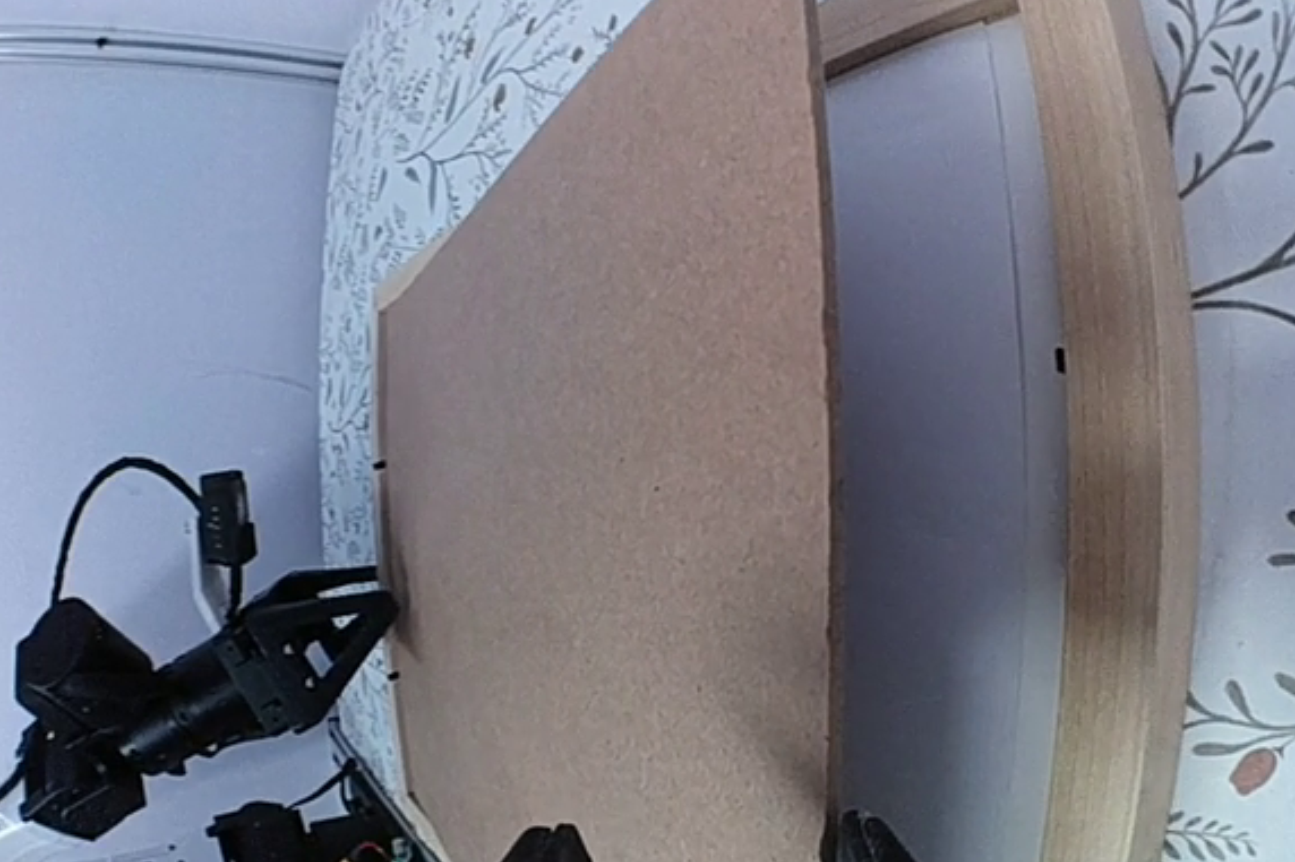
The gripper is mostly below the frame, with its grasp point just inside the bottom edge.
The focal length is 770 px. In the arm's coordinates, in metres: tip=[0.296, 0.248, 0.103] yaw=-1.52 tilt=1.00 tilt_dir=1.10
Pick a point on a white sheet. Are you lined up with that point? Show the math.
White sheet: pixel (936, 494)
Where the gripper would land if lowered straight down: (807, 816)
Offset right in the picture ~ -0.030 m (measured in the arm's xy plane; from this camera angle, the point appears right of the landing spot)
Offset up in the picture ~ 0.044 m
Picture right, in the arm's axes = (cos(yaw), sin(yaw)) = (cos(-1.52), sin(-1.52)) = (0.051, -0.999)
Picture up, in the arm's axes = (-sin(yaw), cos(yaw)) = (0.999, 0.051)
Move = offset right * picture right + offset up * picture up = -0.030 * (0.051, -0.999) + 0.044 * (0.999, 0.051) = (0.042, 0.032) m
New position = tip + move = (0.296, 0.248) + (0.042, 0.032) = (0.338, 0.280) m
Length of the move = sqrt(0.042**2 + 0.032**2) = 0.053 m
Lined up (within 0.02 m)? 0.053 >= 0.02, so no
